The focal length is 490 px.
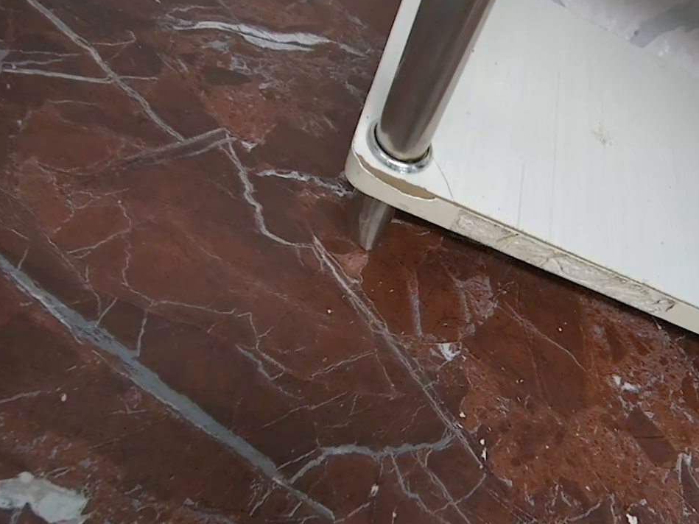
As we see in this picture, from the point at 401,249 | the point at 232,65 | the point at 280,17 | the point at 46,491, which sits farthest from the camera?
the point at 280,17

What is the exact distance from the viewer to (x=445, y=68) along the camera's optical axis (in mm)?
186

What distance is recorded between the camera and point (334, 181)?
29.9cm

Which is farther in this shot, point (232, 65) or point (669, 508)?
point (232, 65)

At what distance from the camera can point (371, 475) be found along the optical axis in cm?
21.7

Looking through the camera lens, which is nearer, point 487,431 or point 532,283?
point 487,431

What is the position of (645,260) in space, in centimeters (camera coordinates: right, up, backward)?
(14.7, 0.0, -23.5)

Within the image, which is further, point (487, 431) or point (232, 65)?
point (232, 65)

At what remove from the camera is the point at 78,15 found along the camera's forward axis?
0.31m

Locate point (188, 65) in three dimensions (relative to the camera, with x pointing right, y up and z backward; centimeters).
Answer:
(-9.4, 10.7, -31.5)

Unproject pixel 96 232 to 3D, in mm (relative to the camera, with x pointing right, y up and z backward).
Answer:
(-117, 12, -247)

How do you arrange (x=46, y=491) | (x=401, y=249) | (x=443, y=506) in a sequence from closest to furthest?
(x=46, y=491) → (x=443, y=506) → (x=401, y=249)

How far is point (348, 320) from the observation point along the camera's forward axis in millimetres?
254

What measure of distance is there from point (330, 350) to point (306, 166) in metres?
0.11

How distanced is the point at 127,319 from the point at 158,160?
0.287 ft

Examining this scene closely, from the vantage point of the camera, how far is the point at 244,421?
0.711ft

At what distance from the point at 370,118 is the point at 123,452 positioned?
17.0cm

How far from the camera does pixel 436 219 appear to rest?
23.2 cm

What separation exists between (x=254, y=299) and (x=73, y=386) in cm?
8.2

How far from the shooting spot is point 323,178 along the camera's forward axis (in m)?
0.30

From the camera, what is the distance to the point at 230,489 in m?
0.20

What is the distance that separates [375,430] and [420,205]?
0.10 m

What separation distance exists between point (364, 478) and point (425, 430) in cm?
3.8
